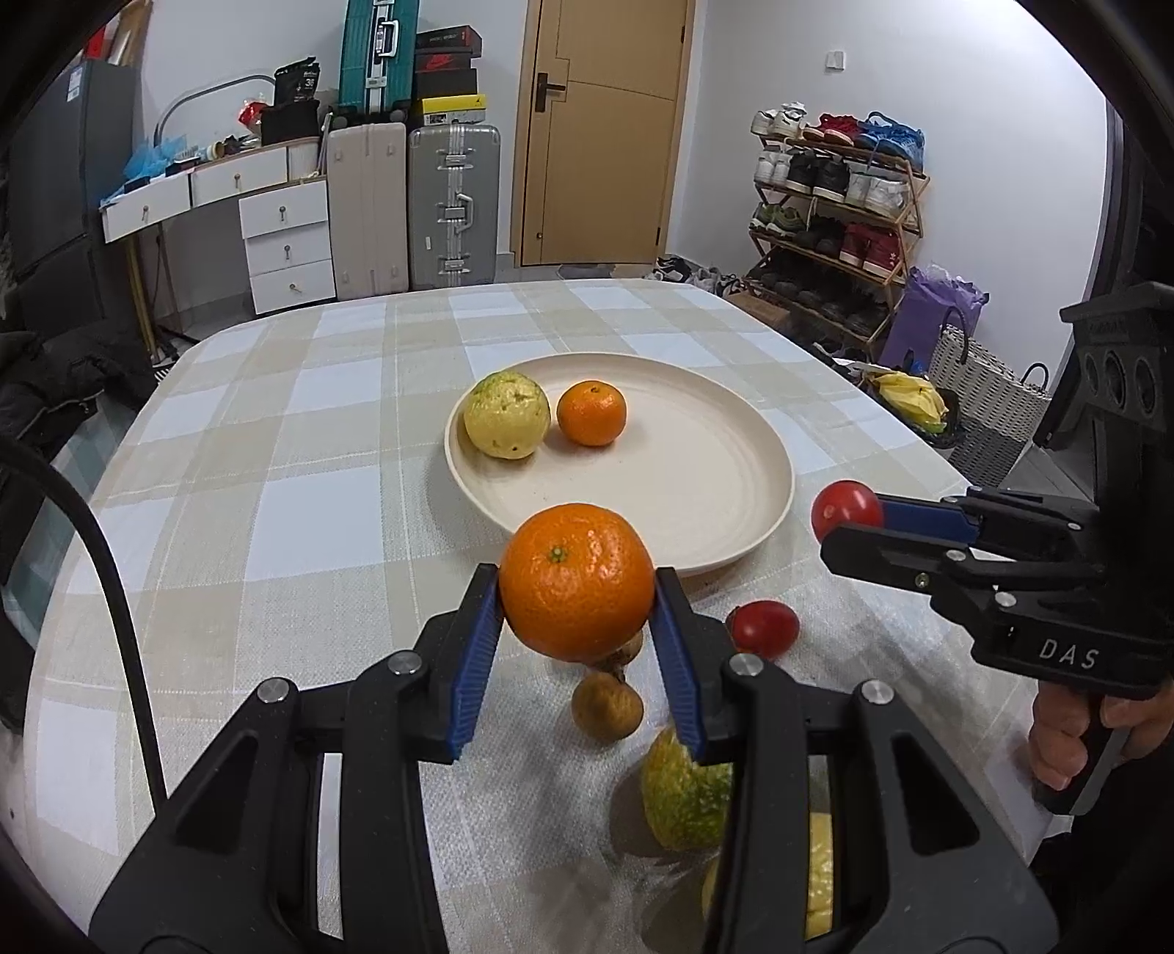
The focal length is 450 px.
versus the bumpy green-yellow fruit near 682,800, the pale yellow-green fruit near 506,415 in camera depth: farther
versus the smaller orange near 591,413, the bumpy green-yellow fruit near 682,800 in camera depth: closer
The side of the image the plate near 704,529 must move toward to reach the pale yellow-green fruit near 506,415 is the left.
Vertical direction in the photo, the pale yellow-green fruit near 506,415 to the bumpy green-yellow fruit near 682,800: down.
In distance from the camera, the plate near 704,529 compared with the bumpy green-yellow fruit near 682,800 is farther.
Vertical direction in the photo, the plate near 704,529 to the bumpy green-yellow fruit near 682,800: down.
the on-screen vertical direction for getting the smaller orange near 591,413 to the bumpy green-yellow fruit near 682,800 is down
